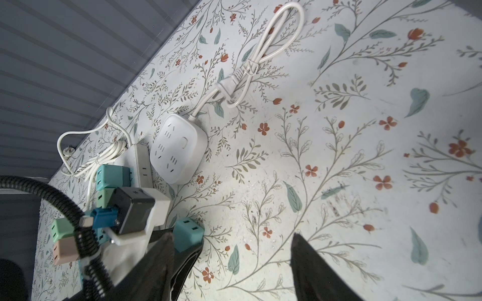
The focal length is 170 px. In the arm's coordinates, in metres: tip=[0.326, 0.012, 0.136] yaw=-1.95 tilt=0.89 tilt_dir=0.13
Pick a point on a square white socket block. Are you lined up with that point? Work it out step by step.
Square white socket block: pixel (179, 145)
Where the gripper would land if lowered straight down: (285, 219)
Error right in the image ≈ -0.154 m
Error up in the image ≈ 0.100 m
Image right, in the arm's axes = (cos(yaw), sin(yaw)) = (cos(-1.95), sin(-1.95)) = (-0.370, -0.929)
Image up, in the arm's axes = (-sin(yaw), cos(yaw)) = (0.929, -0.370)
Move = error right × image right + error up × image up = -0.154 × (-0.370, -0.929) + 0.100 × (0.929, -0.370) = (0.150, 0.106) m
Target = tip + move = (0.326, 0.012) + (0.150, 0.106) = (0.476, 0.118) m
Length of the move = √(0.150² + 0.106²) = 0.184 m
Lined up (within 0.02 m)? 0.184 ≥ 0.02, so no
